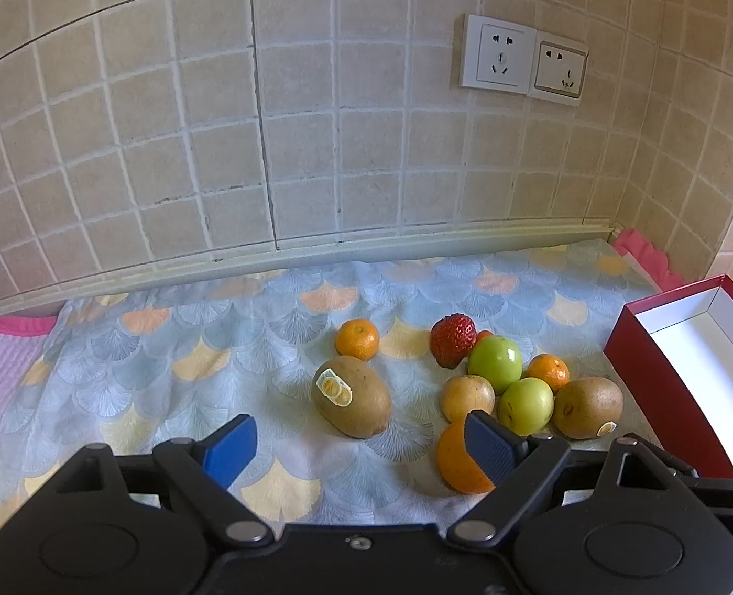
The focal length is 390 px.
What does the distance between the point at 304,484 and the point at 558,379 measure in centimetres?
22.5

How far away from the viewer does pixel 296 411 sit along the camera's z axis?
0.994 feet

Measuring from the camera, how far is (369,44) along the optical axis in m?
0.321

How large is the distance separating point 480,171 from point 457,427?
314 mm

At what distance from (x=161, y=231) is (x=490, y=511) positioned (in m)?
0.434

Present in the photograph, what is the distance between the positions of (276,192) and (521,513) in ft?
1.301

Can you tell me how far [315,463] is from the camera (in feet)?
0.888

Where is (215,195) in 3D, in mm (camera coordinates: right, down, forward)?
(-160, -111, 387)

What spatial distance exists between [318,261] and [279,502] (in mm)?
278

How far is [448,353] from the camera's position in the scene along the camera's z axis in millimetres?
339

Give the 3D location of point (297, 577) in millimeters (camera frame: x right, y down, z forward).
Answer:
(-10, 42, 47)

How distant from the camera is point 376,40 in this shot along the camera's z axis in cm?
31.9

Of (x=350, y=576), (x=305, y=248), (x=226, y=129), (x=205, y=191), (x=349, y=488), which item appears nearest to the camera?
(x=350, y=576)

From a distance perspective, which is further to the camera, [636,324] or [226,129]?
[226,129]

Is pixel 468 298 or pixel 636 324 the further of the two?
pixel 468 298

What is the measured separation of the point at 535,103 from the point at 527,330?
266mm

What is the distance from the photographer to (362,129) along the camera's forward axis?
379mm

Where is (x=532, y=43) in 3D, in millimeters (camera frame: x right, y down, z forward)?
(181, -282, 335)

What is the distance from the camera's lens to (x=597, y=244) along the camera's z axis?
0.503m

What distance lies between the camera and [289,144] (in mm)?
373

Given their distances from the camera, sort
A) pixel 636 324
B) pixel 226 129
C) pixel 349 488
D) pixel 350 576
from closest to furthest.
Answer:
pixel 350 576
pixel 349 488
pixel 636 324
pixel 226 129

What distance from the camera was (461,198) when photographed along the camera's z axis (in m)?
0.459

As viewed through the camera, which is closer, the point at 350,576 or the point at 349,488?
the point at 350,576
